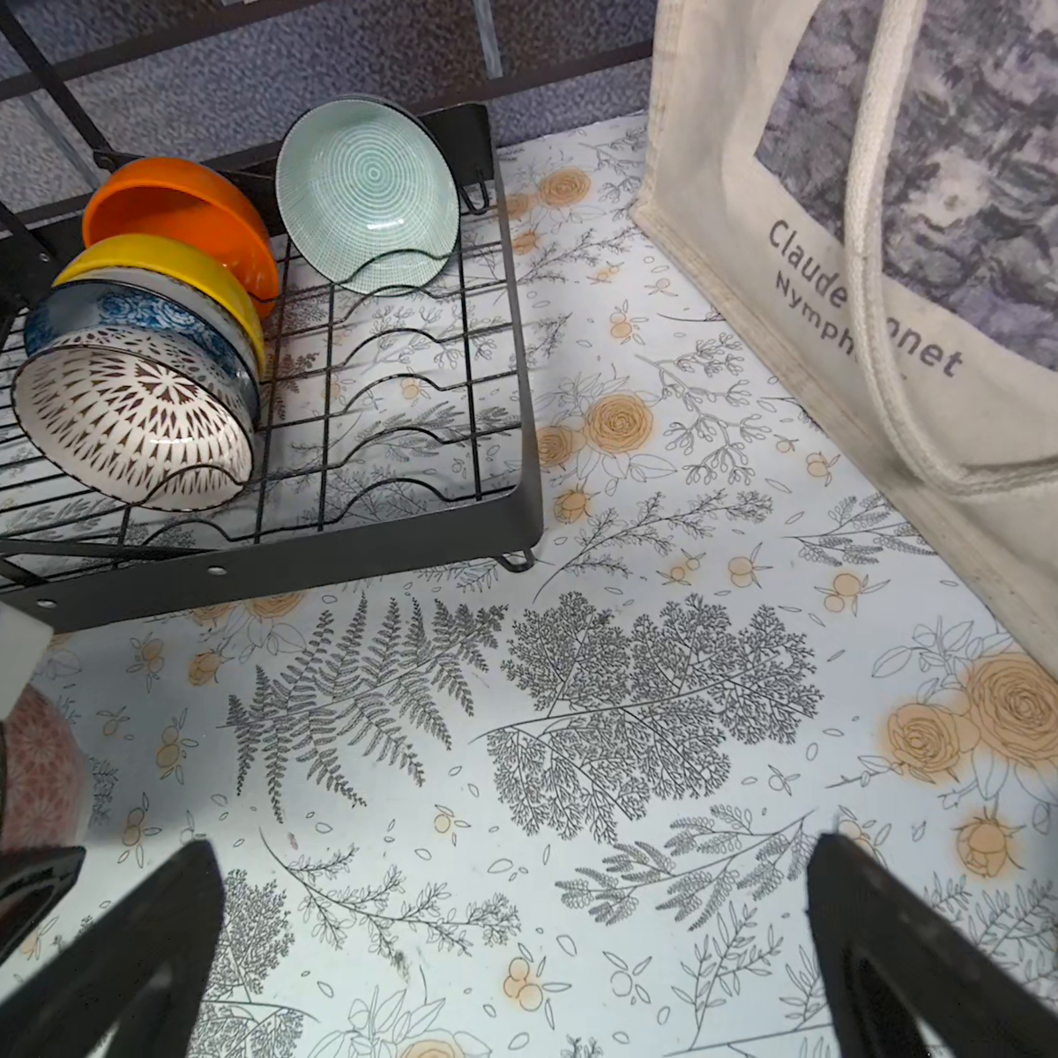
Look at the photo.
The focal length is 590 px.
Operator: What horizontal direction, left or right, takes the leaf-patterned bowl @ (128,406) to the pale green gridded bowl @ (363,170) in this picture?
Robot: right
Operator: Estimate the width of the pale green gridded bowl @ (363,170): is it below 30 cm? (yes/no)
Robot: yes
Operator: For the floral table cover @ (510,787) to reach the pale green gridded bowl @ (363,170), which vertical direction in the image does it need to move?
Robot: up
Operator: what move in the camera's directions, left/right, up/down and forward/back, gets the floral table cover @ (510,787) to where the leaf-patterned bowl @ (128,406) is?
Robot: left 22.6 cm / up 18.0 cm / forward 7.6 cm
